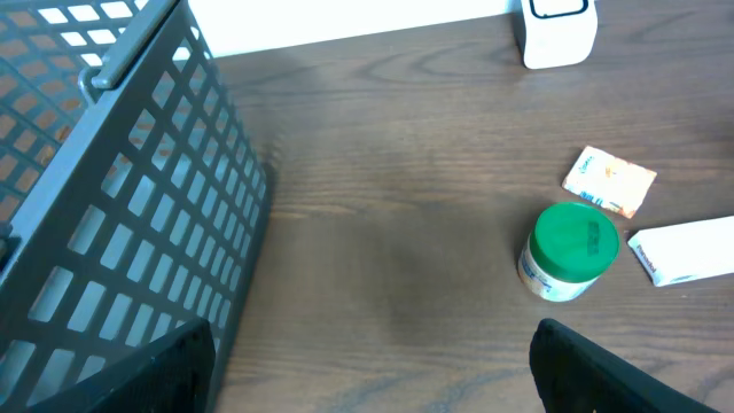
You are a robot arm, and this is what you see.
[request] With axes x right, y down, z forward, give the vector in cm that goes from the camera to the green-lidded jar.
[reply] 16.7, 3.2, 30.7
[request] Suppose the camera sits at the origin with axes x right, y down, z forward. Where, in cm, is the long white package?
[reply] 29.4, 4.2, 34.6
